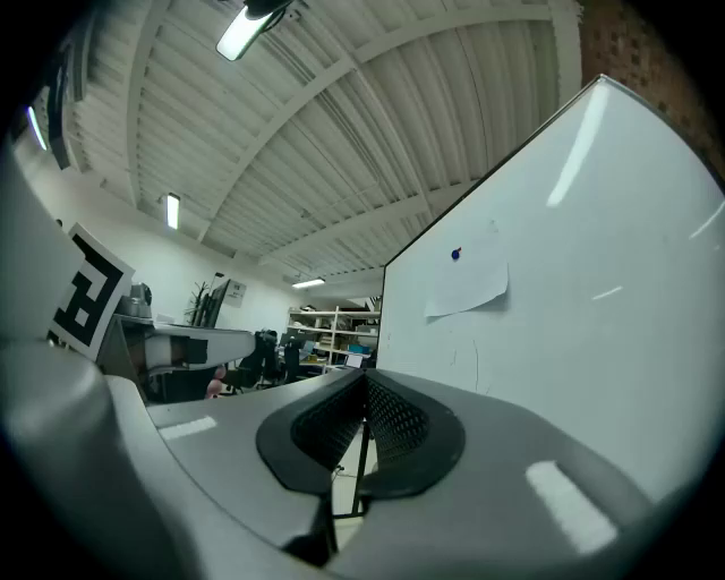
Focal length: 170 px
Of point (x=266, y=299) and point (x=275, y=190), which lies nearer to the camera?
Point (x=275, y=190).
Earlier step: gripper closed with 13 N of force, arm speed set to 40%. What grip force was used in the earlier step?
13 N
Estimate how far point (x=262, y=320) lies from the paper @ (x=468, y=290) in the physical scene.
4.19 m.
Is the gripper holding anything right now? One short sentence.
No, the gripper isn't holding anything.
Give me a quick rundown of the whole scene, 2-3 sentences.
It's a workshop or office space with a white ribbed ceiling and several bright strip lights. A large whiteboard fills the right side, while a printed black-and-white marker, desks and shelves are on the left and in the background. The grey gripper with dark textured pads is in the foreground.
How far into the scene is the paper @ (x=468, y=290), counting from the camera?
0.40 m.
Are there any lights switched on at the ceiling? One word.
Yes
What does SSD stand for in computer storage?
Solid-state drive
